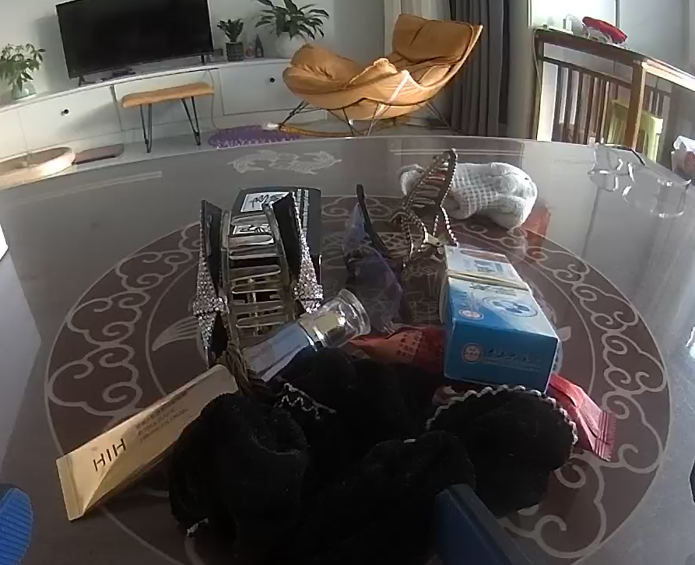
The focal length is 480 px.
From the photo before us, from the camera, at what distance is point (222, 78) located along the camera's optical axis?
2506 millimetres

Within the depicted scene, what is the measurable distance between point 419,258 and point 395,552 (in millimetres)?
195

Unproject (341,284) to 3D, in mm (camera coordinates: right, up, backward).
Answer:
(-4, -1, -291)

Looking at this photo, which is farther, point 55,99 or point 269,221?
point 55,99

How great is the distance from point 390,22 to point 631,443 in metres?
2.930

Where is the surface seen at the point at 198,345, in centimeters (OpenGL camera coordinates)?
(-7.5, -3.2, -23.4)

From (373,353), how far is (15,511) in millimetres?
137

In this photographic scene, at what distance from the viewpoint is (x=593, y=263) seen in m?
0.346

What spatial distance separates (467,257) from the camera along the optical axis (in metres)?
0.263

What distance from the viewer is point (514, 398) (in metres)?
0.146

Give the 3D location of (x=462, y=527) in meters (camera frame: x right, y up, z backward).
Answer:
(0.028, -0.051, -0.093)

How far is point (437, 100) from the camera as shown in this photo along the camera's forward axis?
2807 millimetres

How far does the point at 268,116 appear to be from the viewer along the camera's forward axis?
8.792 ft

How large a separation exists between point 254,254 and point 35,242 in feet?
0.846

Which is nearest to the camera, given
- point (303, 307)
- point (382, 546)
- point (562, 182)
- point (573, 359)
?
point (382, 546)

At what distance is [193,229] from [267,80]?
8.316ft

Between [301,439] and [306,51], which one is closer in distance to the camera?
[301,439]

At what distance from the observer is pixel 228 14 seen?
8.209 feet

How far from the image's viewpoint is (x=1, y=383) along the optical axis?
0.647 feet

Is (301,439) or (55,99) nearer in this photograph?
(301,439)

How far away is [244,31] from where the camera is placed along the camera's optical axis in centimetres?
257.4

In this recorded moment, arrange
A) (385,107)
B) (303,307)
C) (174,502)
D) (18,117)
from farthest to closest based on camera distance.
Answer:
(18,117)
(385,107)
(303,307)
(174,502)

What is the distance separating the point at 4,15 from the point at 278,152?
9.255ft
